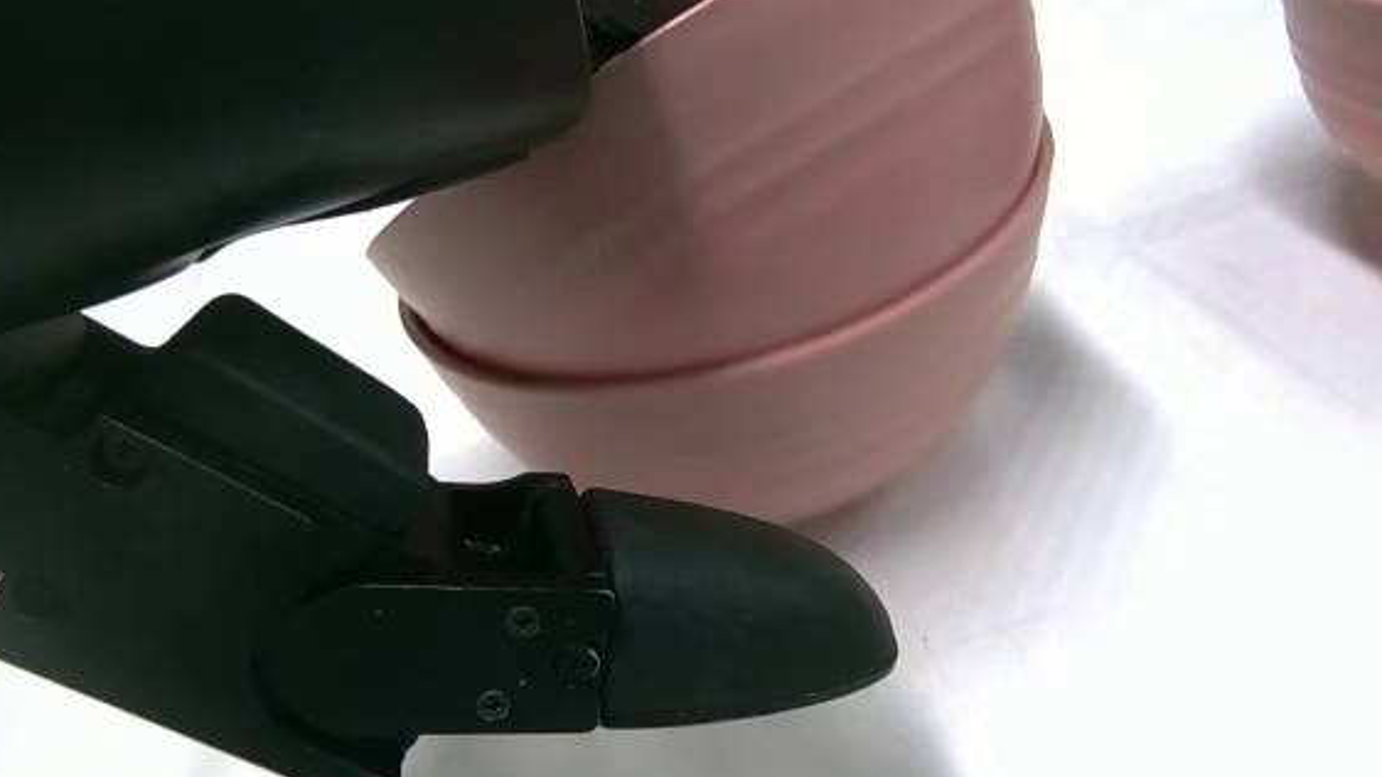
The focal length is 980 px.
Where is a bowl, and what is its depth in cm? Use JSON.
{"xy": [810, 141], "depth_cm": 11.3}
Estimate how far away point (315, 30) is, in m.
0.064
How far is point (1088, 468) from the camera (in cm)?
17.7
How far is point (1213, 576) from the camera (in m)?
0.152
